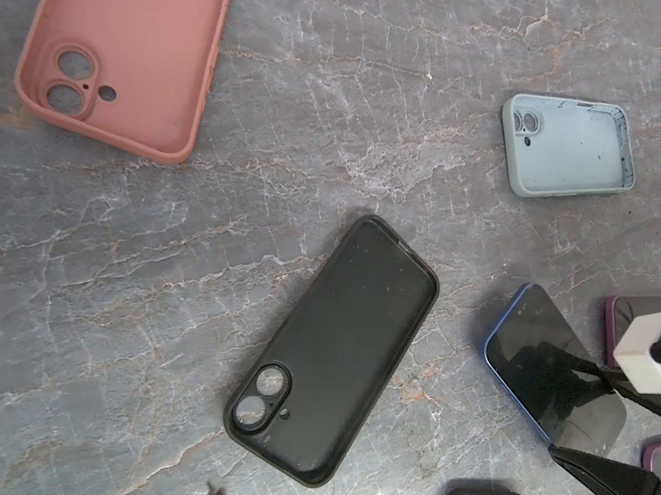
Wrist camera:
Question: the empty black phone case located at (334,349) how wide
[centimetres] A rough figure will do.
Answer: about 8cm

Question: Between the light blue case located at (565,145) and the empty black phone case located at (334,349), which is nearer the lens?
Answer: the empty black phone case

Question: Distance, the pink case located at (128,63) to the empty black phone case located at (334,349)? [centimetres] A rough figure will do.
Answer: about 18cm

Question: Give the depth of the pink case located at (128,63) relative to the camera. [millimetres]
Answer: about 191mm

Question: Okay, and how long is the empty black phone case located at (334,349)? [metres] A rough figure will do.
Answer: about 0.15m

